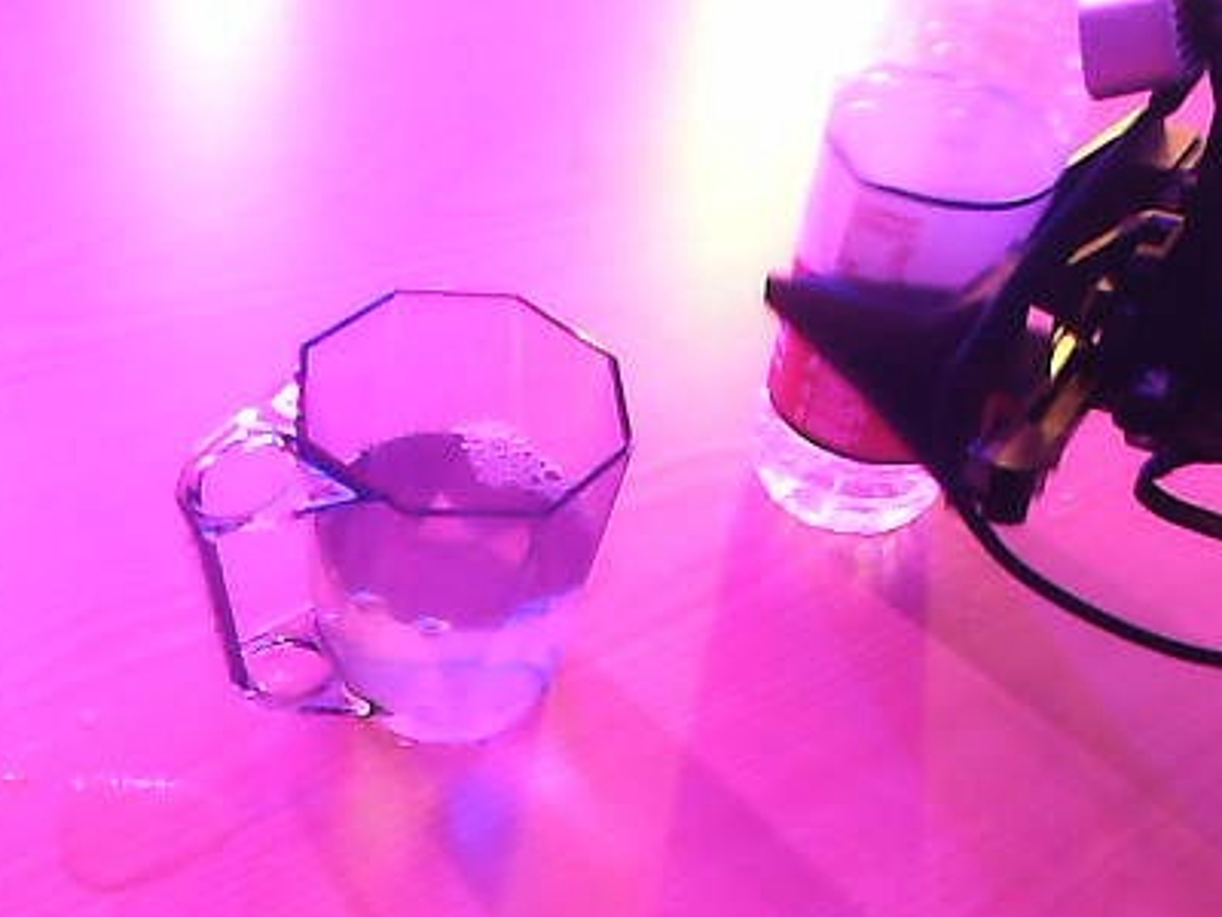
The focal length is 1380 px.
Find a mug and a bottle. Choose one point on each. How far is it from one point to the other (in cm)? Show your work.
Mug: at (447, 441), depth ≈ 37.3 cm
Bottle: at (948, 139), depth ≈ 36.3 cm
Offset across the image ≈ 15.3 cm
Depth offset = 37.3 - 36.3 = 1.0 cm
Distance = √(offset across the image² + depth offset²) = √(15.3² + 1.0²) = 15.3 cm
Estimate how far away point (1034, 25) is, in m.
0.341
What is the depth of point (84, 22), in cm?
58.3
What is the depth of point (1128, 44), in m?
0.314
